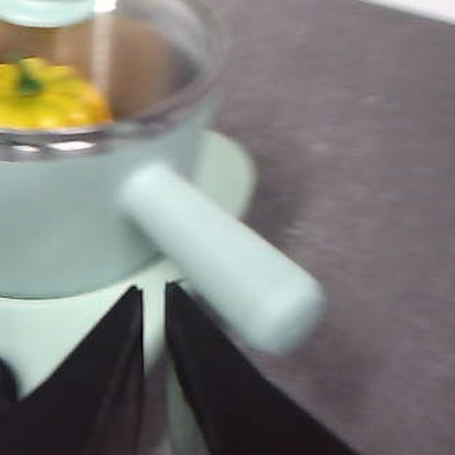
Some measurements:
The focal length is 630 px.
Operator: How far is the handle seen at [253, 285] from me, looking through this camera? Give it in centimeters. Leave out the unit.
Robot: 20.7
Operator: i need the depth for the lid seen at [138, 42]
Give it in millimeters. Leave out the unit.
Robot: 324
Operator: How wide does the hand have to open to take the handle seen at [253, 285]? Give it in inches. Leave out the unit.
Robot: 1.1
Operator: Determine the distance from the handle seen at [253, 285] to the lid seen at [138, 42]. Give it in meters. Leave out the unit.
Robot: 0.160
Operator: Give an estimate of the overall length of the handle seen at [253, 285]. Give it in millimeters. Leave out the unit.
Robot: 86
